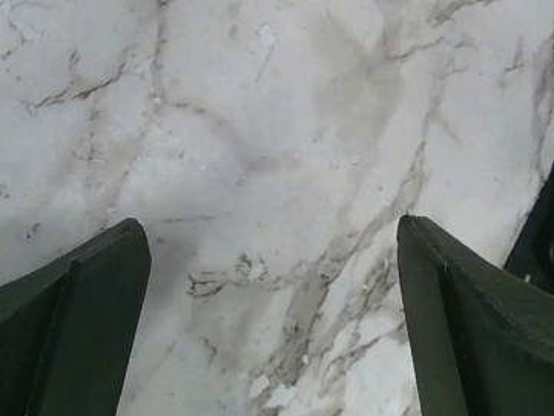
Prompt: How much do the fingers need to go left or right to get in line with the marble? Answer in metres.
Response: left: 0.062 m

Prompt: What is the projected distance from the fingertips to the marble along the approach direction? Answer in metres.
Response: 0.038 m

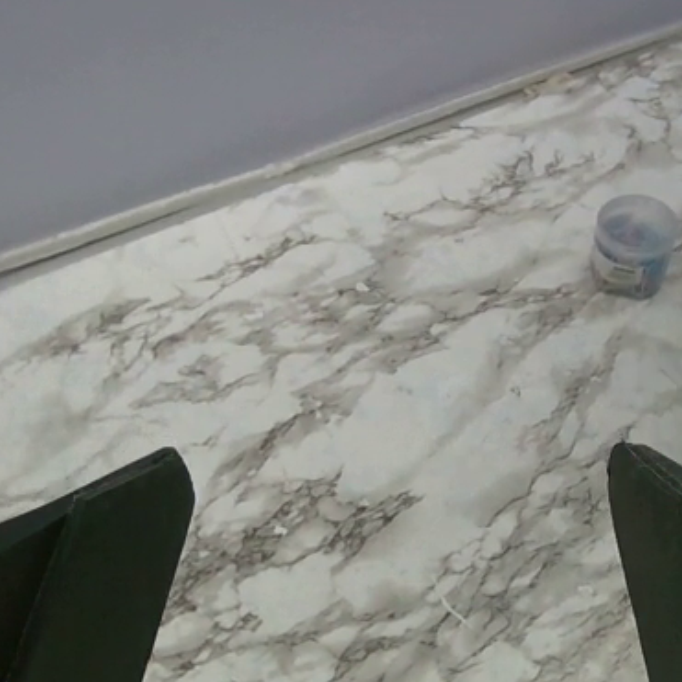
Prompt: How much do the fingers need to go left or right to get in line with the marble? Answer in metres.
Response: left: 0.020 m

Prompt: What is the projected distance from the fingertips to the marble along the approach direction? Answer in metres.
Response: 0.251 m

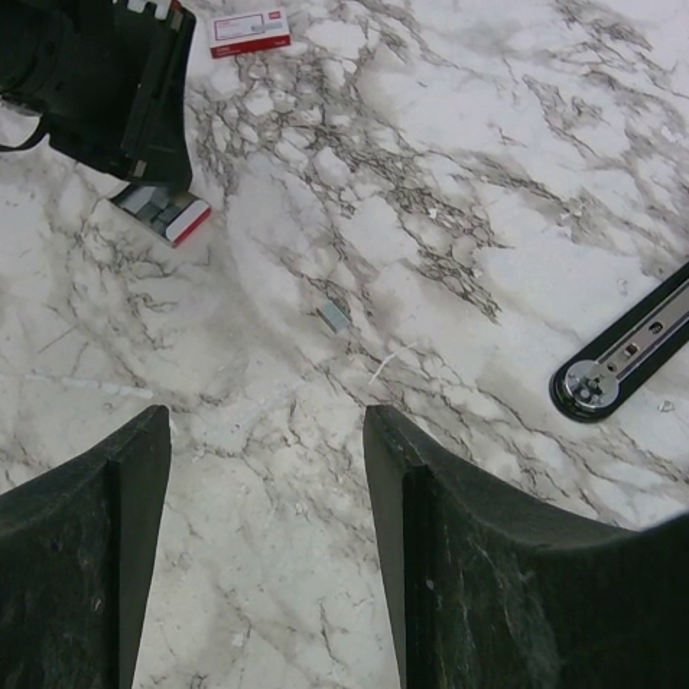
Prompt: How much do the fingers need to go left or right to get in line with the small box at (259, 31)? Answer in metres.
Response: left: 0.015 m

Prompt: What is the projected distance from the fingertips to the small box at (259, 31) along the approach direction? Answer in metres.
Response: 0.431 m

